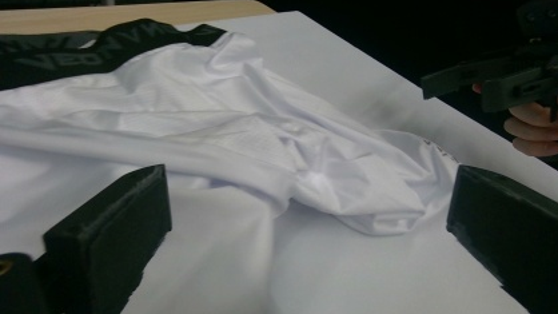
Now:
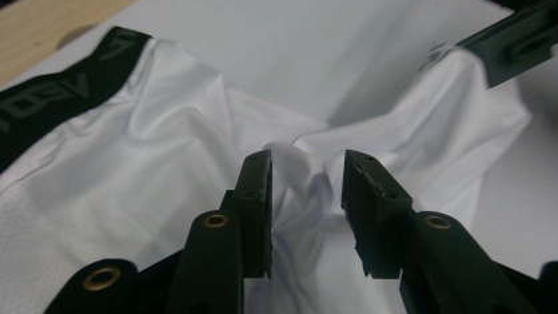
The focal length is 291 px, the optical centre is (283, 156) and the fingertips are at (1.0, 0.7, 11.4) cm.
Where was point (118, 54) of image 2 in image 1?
[205, 34]
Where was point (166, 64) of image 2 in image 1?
[239, 39]
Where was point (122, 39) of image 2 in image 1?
[208, 29]
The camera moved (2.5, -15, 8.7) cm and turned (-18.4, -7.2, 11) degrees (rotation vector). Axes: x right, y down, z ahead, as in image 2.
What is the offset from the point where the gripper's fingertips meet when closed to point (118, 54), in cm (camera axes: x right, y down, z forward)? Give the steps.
Same point in image 1: (205, 34)
Lens distortion: small
Corrected for the turn = (205, 34) rotated by (18.4, 7.2, -11) degrees = (196, -72)
Parallax in y = -72 − 54 = -126 px
Pixels from centre = -72 − 156 = -228 px
Depth = (focal length × move down − pixels from centre × move ahead) / parallax = (291 × (-15) − (-228) × 8.7) / (-126) = (-4365 − (-1983.6)) / (-126) = -2381.4 / (-126) = 18.9 cm
Right of the camera = (x − centre x) × depth / focal length = (118 − 283) × 18.9 / 291 = -10.7 cm
Down from the camera = (y − centre y) × depth / focal length = (54 − 156) × 18.9 / 291 = -6.6 cm
From the fingertips = (right, down, depth) − fingertips = (-10.7, -6.6, 18.9) − (1.0, 0.7, 11.4) = (-11.7, -7.3, 7.5) cm
Is that point where the fingertips would close? no
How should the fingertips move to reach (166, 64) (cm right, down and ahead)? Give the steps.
Same point in image 1: (239, 39)
Lens distortion: small
Corrected for the turn = (239, 39) rotated by (18.4, 7.2, -11) degrees = (235, -76)
Parallax in y = -76 − 64 = -140 px
Pixels from centre = -76 − 156 = -232 px
Depth = (focal length × move down − pixels from centre × move ahead) / parallax = (291 × (-15) − (-232) × 8.7) / (-140) = (-4365 − (-2018.4)) / (-140) = -2346.6 / (-140) = 16.8 cm
Right of the camera = (x − centre x) × depth / focal length = (166 − 283) × 16.8 / 291 = -6.8 cm
Down from the camera = (y − centre y) × depth / focal length = (64 − 156) × 16.8 / 291 = -5.3 cm
From the fingertips = (right, down, depth) − fingertips = (-6.8, -5.3, 16.8) − (1.0, 0.7, 11.4) = (-7.8, -6.0, 5.4) cm
Is that point where the fingertips would close? no
